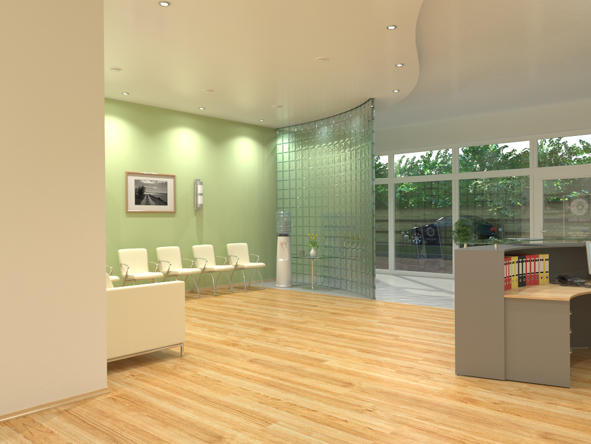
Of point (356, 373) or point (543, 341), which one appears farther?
point (356, 373)

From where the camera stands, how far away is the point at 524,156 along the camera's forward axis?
10.4 metres

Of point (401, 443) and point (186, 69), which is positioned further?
point (186, 69)

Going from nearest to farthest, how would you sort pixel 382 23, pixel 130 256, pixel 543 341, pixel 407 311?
1. pixel 543 341
2. pixel 382 23
3. pixel 407 311
4. pixel 130 256

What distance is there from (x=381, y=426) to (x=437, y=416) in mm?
438

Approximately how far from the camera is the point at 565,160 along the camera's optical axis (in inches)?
388

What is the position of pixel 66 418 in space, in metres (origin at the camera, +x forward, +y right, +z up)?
(3.48, -1.56, -1.34)

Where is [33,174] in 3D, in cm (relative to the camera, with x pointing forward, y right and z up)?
(359, -184, 33)

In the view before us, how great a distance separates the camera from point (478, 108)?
33.0 feet

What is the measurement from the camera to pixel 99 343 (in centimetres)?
395

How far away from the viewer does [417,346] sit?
540cm

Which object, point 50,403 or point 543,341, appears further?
point 543,341

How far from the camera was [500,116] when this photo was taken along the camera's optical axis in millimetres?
10545

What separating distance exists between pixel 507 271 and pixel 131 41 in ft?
15.1

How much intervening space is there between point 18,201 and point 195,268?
547cm

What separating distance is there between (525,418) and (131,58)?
570 centimetres

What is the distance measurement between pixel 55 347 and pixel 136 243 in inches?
204

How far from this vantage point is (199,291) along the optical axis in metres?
9.66

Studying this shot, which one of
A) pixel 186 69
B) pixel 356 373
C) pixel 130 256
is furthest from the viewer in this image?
pixel 130 256

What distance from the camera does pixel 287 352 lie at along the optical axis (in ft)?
17.0

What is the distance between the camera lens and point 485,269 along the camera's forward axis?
168 inches

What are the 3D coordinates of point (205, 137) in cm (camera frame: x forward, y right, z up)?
(987, -173, 163)

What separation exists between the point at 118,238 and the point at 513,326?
6.42m
